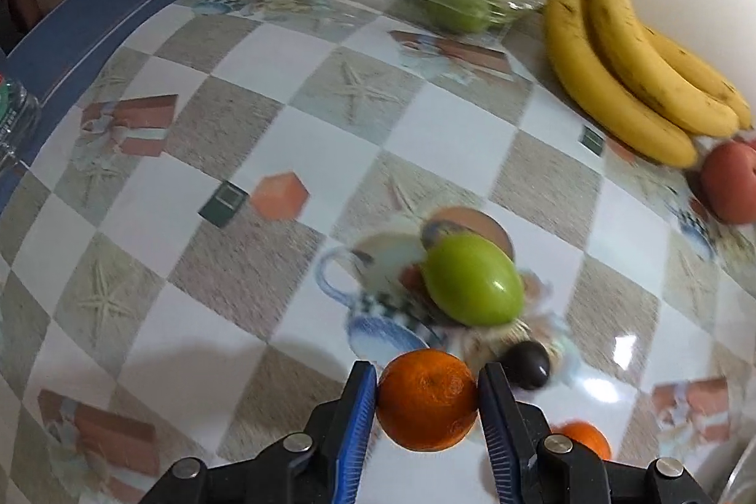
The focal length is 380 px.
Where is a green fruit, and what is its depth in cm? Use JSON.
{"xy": [476, 284], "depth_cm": 15.9}
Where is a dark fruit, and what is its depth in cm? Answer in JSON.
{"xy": [527, 359], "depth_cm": 16.8}
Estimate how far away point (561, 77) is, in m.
0.239
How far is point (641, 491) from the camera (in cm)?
6.1
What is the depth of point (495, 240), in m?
0.202
